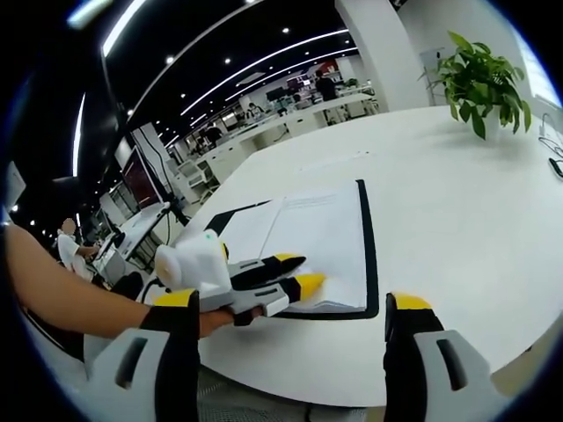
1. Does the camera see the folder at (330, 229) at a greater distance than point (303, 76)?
nope
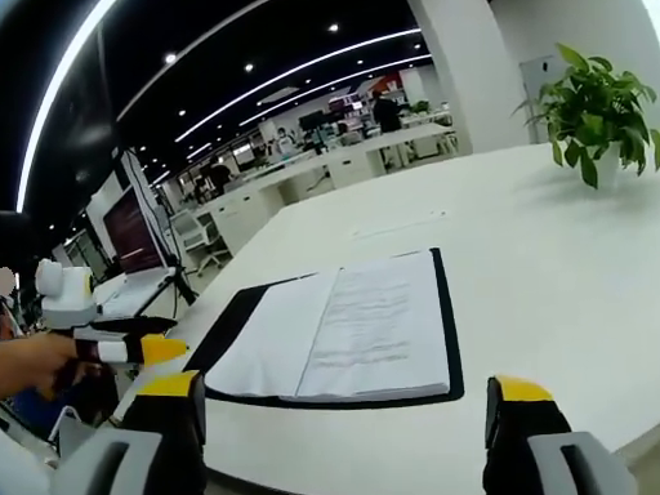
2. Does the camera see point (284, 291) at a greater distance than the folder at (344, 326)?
yep
